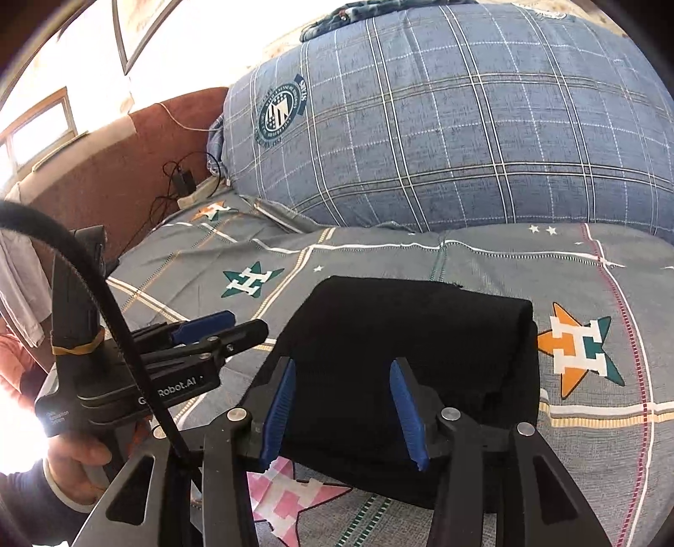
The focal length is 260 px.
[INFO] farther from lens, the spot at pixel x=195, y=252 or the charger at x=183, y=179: charger at x=183, y=179
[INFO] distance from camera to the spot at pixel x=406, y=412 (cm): 9
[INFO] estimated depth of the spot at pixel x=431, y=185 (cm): 37
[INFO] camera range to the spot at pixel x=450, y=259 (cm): 30
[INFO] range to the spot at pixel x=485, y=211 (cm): 35
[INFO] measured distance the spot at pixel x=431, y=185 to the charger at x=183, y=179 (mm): 575
